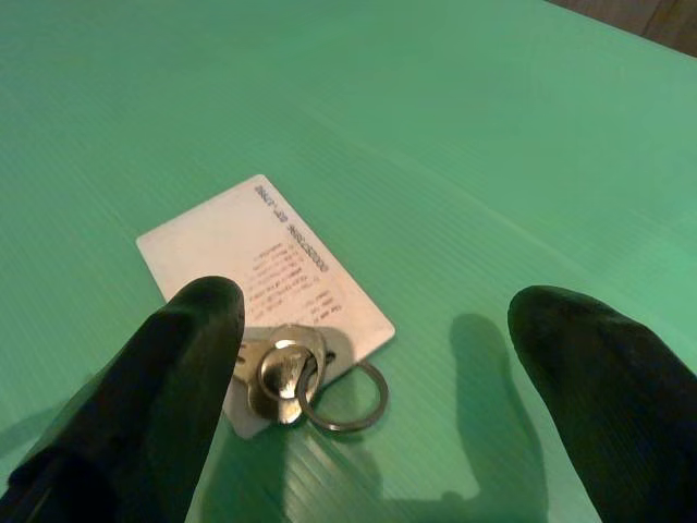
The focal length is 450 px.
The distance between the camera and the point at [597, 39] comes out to 8.4 inches.
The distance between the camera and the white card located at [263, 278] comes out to 5.5 inches.
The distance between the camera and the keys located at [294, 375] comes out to 4.7 inches.
